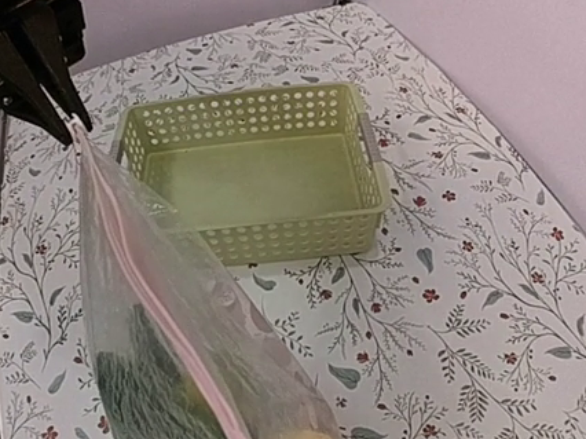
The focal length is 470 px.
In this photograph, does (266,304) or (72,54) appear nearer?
(72,54)

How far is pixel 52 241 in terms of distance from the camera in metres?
0.533

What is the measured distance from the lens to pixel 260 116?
58.9cm

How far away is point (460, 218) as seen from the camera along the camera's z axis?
53.4 cm

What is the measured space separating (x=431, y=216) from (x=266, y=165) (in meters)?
0.213

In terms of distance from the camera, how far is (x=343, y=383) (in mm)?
421

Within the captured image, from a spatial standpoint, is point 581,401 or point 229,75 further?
point 229,75

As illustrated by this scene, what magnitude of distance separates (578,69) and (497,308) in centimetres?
29.1

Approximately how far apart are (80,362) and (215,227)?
0.202 m

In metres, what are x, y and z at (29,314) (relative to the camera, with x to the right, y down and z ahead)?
(-0.299, 0.108, 0.469)

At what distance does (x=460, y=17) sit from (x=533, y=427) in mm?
554

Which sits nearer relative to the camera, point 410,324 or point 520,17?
point 410,324

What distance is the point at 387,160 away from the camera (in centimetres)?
59.5

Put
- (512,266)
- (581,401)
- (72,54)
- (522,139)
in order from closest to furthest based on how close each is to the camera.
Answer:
(72,54), (581,401), (512,266), (522,139)

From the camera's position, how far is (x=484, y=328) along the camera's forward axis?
44.8 centimetres

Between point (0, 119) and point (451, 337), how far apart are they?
0.779m

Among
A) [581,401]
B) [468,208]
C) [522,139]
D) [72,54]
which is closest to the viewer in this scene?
[72,54]

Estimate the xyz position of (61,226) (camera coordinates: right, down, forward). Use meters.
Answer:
(-0.294, 0.008, 0.547)

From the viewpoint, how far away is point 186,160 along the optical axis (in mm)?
602

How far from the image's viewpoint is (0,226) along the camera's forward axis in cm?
55.2

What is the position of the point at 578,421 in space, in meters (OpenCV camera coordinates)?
(0.286, 0.196, 0.377)

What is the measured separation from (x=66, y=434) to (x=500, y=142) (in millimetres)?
641

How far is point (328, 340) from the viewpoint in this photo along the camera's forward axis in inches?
17.65
